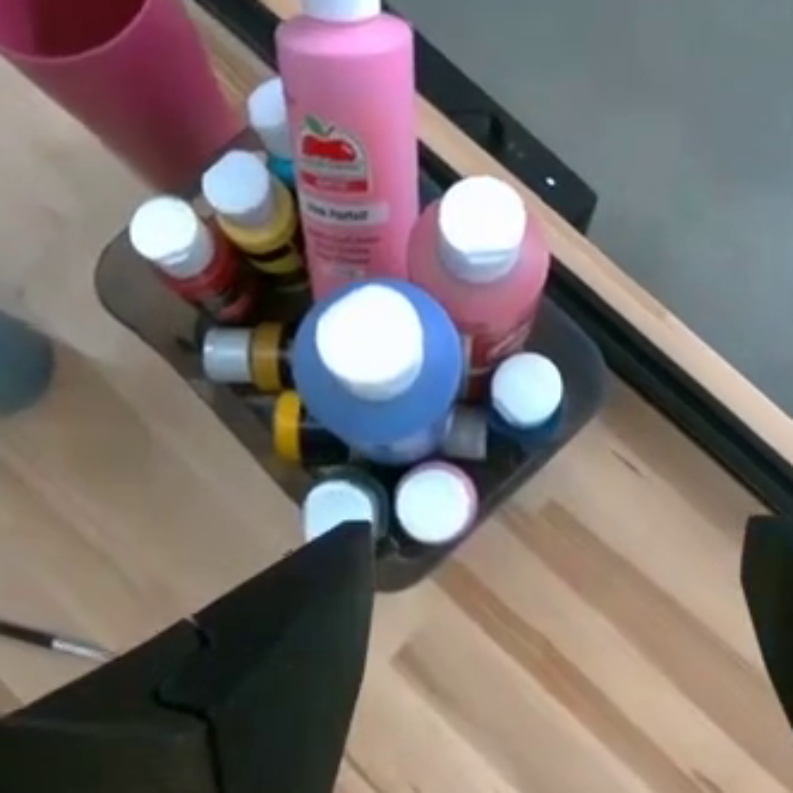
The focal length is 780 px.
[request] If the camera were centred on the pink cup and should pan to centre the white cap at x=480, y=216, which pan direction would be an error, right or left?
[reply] left
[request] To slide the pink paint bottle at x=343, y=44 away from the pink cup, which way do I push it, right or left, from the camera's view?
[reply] right
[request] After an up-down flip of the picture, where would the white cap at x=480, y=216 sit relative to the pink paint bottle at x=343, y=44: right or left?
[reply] right
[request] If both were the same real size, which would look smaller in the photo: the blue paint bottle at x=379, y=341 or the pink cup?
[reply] the pink cup
